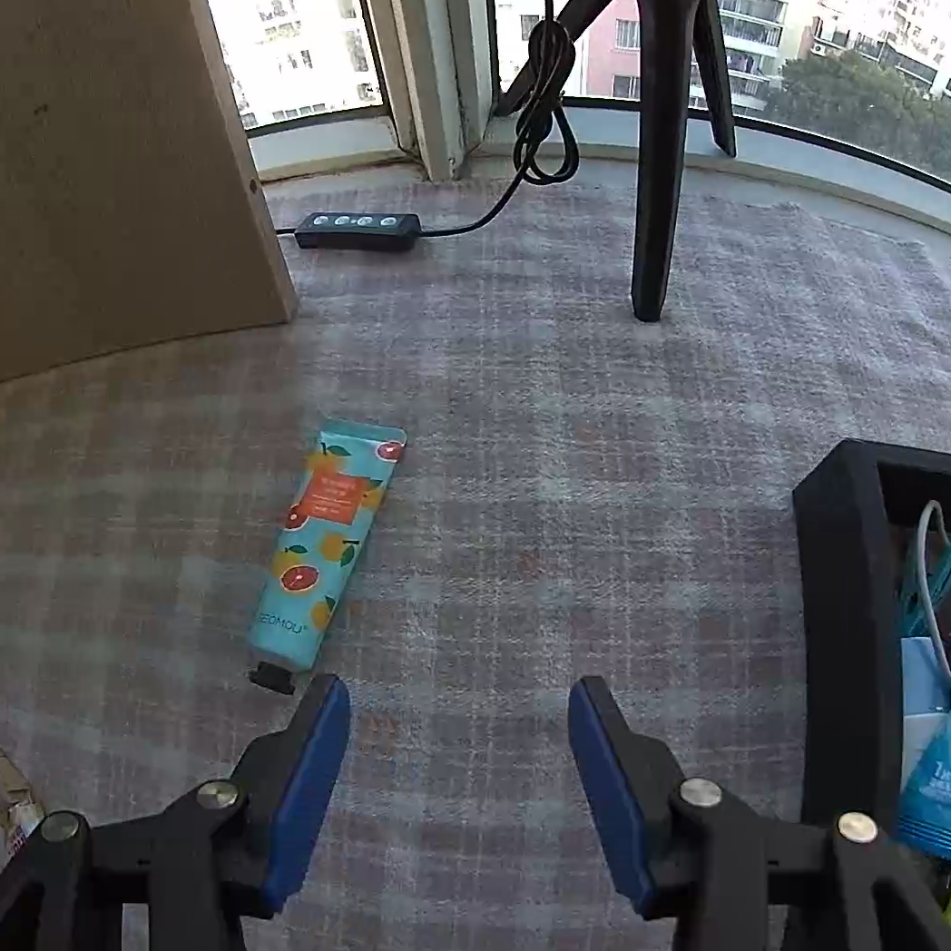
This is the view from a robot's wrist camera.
The span of the tube located at column 352, row 464 along its longest direction is 4.5 in.
The tube located at column 352, row 464 and the black tripod located at column 664, row 91 are 7.7 in apart.
The tube located at column 352, row 464 appears at a camera distance of 8.7 in.
